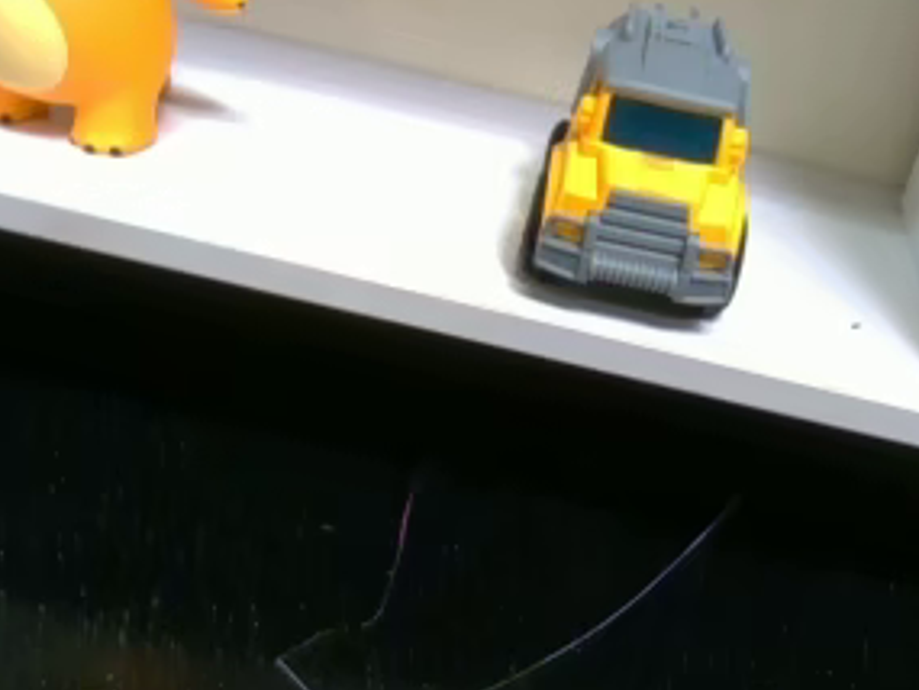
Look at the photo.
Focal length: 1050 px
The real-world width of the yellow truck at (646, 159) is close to 5.7 centimetres.
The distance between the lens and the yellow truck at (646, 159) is 29.1 centimetres.
